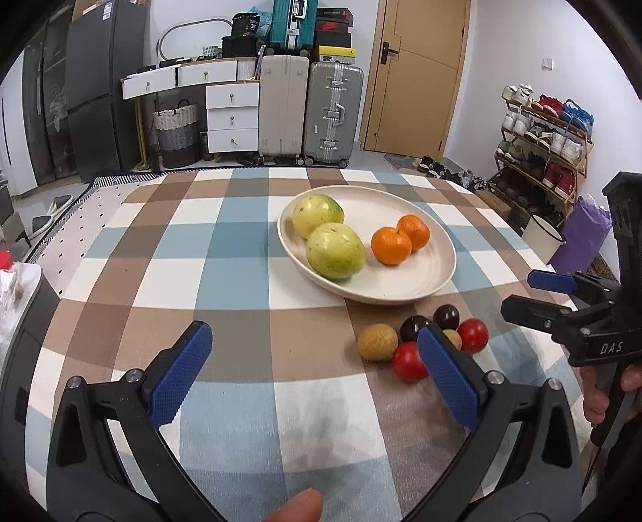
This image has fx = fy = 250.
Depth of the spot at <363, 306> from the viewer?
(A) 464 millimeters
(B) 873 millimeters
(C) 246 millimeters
(C)
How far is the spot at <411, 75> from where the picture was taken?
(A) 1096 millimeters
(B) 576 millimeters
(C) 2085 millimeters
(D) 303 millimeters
(C)
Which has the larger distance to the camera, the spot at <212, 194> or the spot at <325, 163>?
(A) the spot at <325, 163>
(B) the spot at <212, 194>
(A)
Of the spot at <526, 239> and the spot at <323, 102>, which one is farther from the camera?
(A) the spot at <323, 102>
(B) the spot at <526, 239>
(A)
